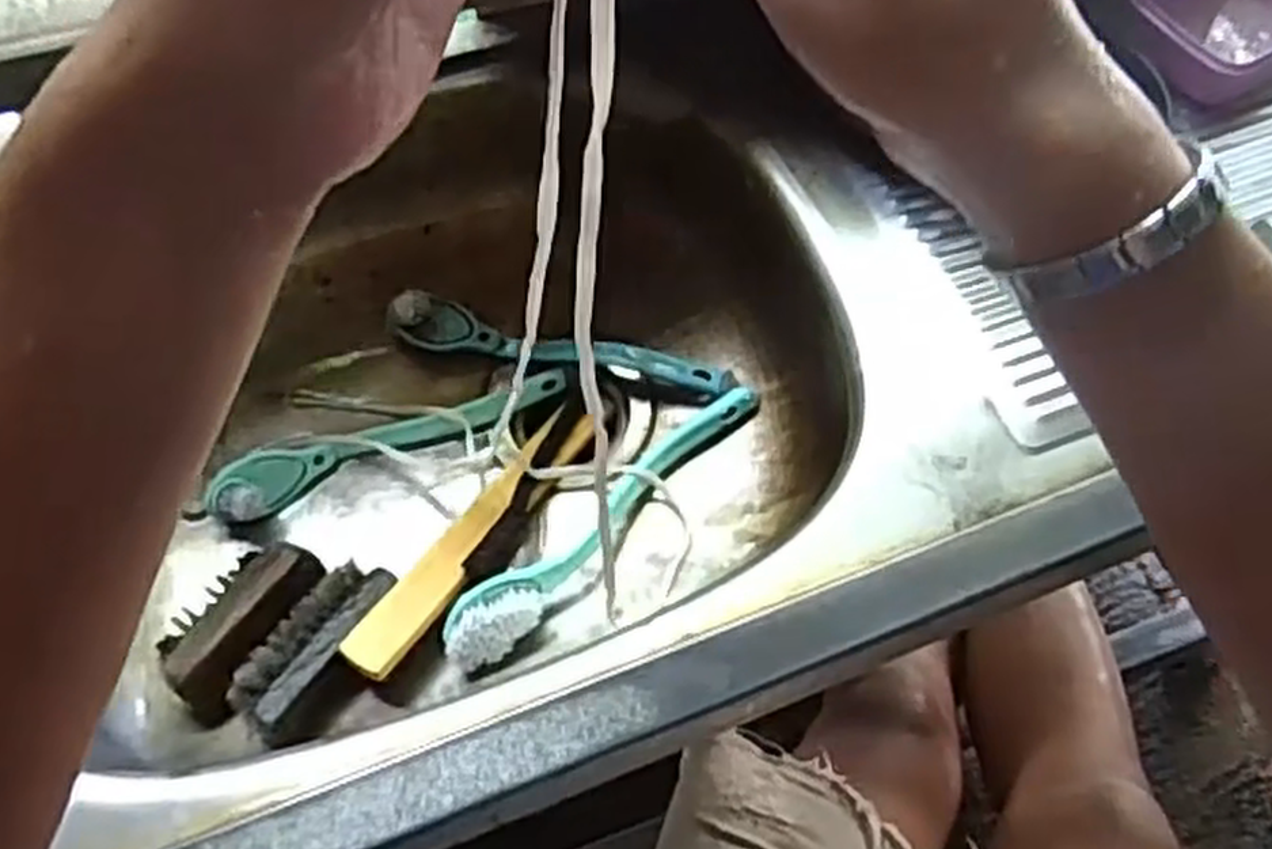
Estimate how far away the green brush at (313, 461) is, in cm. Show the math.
Edges: (200, 511), (560, 368)
Actual size across the view ~ 24.7 cm
Apparent size = sqrt((560 - 200)**2 + (511 - 368)**2) = 387 px
Focal length ~ 1070 px
Depth = focal length * actual size / apparent size = 1070 * 24.7 / 387 = 68.3 cm
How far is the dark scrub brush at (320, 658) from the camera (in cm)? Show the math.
Edges: (395, 582), (260, 737)
Actual size across the view ~ 11.4 cm
Apparent size = sqrt((395 - 260)**2 + (737 - 582)**2) = 206 px
Depth = focal length * actual size / apparent size = 1070 * 11.4 / 206 = 59.2 cm
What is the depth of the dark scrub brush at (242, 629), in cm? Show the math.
Edges: (289, 542), (182, 704)
Actual size across the view ~ 10.9 cm
Apparent size = sqrt((289 - 182)**2 + (704 - 542)**2) = 194 px
Depth = focal length * actual size / apparent size = 1070 * 10.9 / 194 = 60.1 cm
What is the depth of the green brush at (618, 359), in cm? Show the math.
Edges: (385, 312), (722, 396)
Actual size across the view ~ 23.1 cm
Apparent size = sqrt((722 - 385)**2 + (396 - 312)**2) = 347 px
Depth = focal length * actual size / apparent size = 1070 * 23.1 / 347 = 71.2 cm
